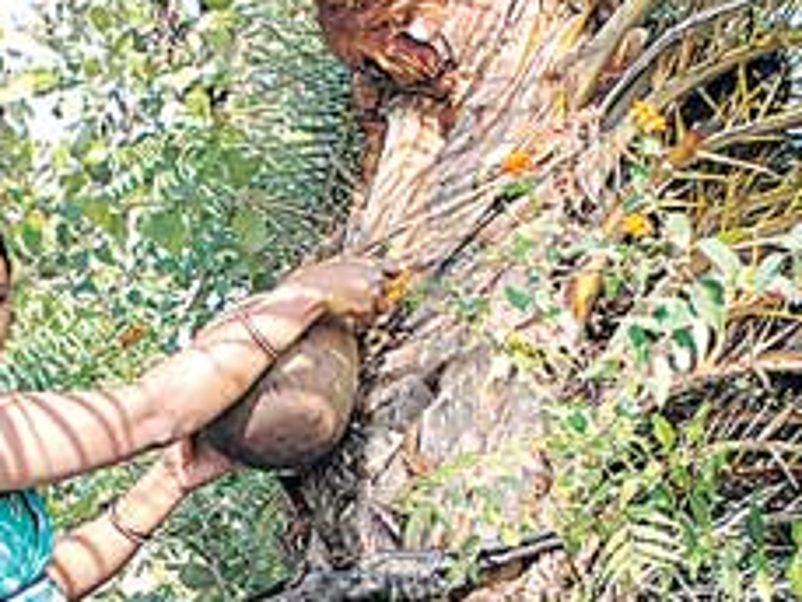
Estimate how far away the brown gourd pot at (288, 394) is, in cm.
292.0
